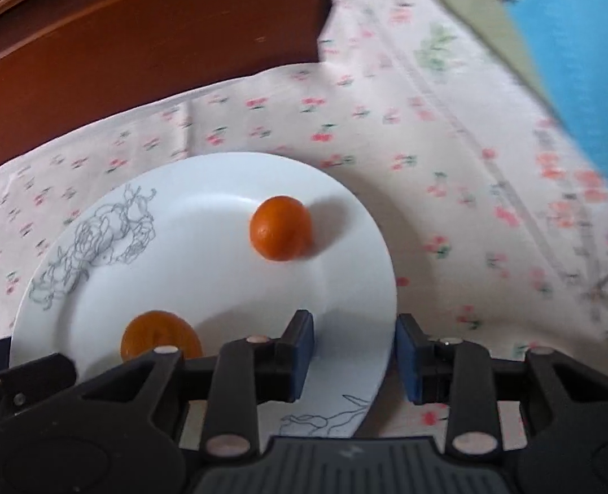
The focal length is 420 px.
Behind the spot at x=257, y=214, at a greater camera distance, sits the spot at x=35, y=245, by 6.5 cm.
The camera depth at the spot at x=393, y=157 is 23.7 cm.
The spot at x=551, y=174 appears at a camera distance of 11.1 cm.
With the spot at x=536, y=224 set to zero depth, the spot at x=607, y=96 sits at -5.2 cm.
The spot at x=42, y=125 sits 31.5 cm from the camera.
